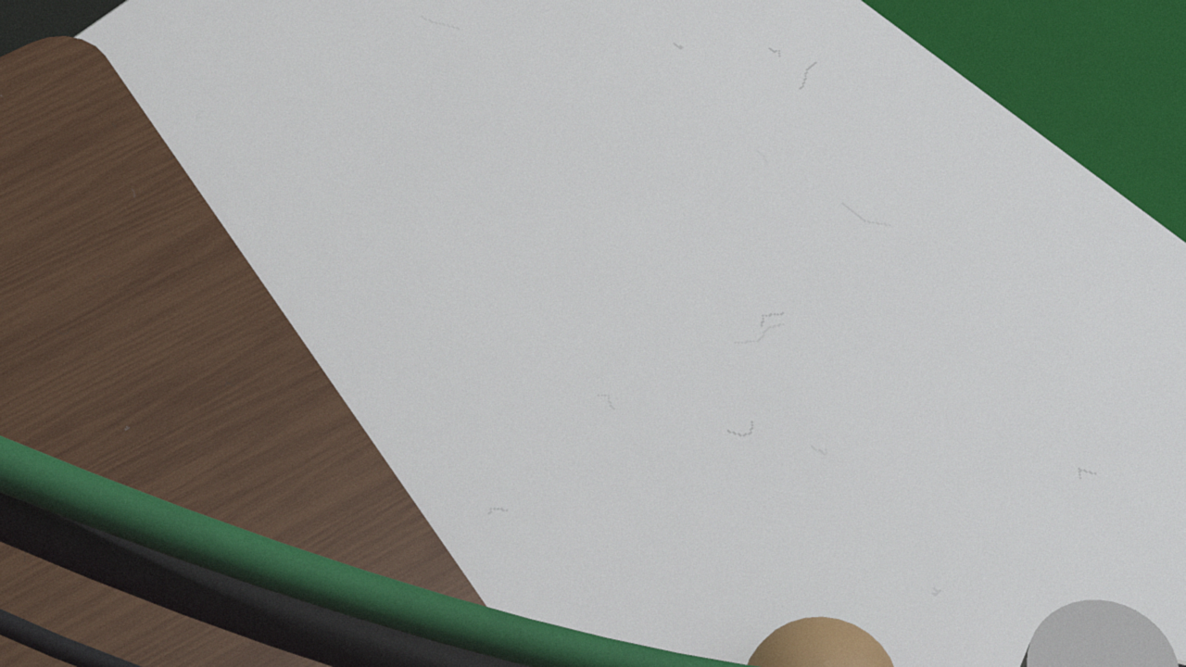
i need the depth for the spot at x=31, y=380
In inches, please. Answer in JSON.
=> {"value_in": 26.6}
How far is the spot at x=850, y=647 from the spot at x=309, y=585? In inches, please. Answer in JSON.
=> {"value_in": 8.8}
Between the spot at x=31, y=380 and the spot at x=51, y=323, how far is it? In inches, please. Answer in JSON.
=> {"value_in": 0.7}
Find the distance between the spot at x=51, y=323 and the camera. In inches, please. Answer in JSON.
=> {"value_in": 27.0}
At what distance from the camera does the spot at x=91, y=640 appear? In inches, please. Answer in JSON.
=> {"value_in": 25.0}
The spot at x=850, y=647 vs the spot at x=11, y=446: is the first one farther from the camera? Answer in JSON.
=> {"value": true}
